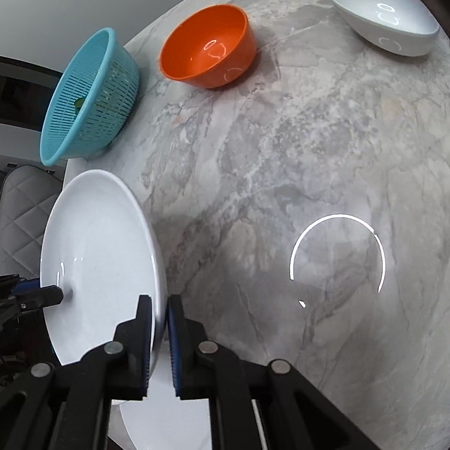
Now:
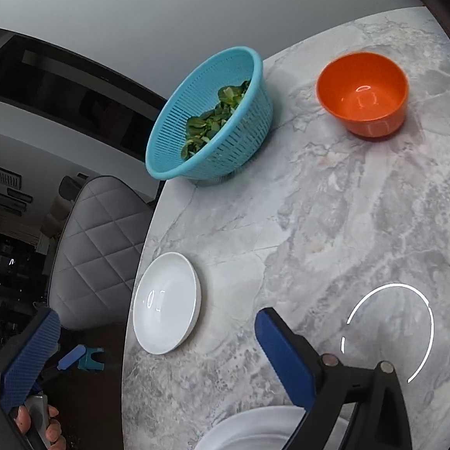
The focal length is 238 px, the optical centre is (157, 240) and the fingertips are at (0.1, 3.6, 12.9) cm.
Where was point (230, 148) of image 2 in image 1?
[92, 127]
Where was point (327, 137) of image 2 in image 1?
[181, 96]
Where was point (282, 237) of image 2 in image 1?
[145, 195]
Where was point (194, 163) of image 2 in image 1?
[64, 147]
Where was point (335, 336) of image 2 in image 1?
[195, 275]
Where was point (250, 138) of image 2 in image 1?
[111, 114]
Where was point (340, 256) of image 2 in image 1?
[191, 203]
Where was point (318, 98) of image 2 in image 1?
[158, 66]
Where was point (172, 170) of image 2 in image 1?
[53, 156]
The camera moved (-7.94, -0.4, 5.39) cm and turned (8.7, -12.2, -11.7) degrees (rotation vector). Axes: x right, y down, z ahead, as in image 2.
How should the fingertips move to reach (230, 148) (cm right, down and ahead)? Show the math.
In image 1: (92, 127)
Lens distortion: too large to triangulate
Estimated depth ≈ 25.3 cm
Right of the camera ≈ 8.5 cm
Down from the camera ≈ -10.7 cm
Offset = (right, down, depth) - fingertips = (8.5, -10.7, 25.3) - (0.1, 3.6, 12.9) = (8.4, -14.3, 12.4) cm
Between the fingers? no
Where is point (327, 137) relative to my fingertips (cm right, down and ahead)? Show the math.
In image 1: (181, 96)
Lens distortion: too large to triangulate
Estimated depth ≈ 19.8 cm
Right of the camera ≈ 19.2 cm
Down from the camera ≈ -11.6 cm
Offset = (right, down, depth) - fingertips = (19.2, -11.6, 19.8) - (0.1, 3.6, 12.9) = (19.1, -15.2, 6.9) cm
Between the fingers? no
